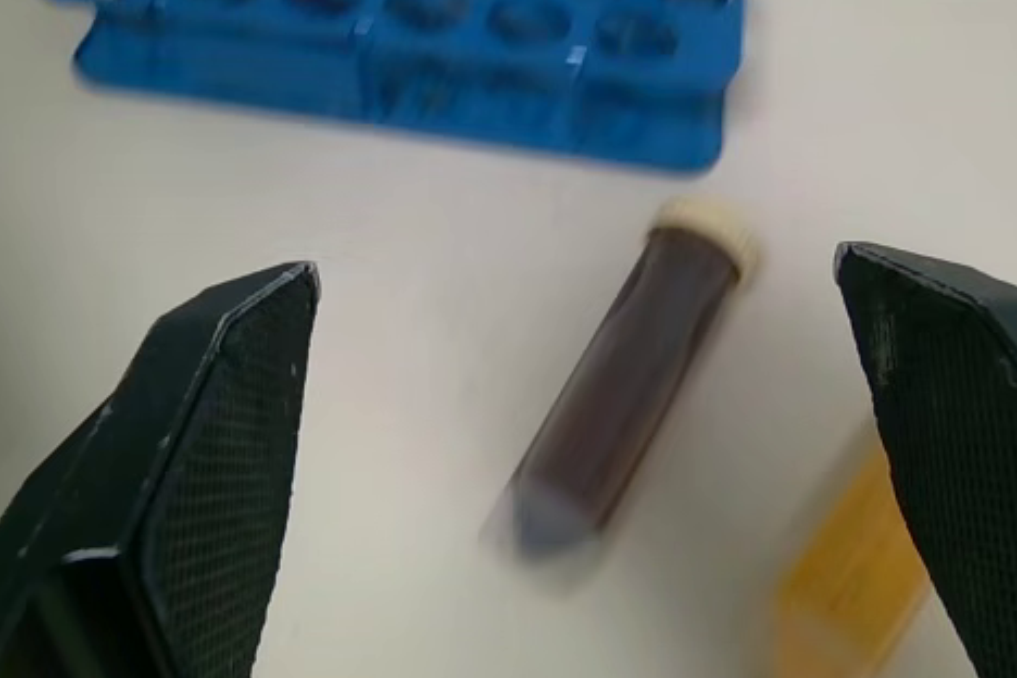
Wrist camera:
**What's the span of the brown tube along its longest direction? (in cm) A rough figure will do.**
11 cm

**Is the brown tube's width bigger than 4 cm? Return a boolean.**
False

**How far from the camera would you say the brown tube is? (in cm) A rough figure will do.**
20 cm

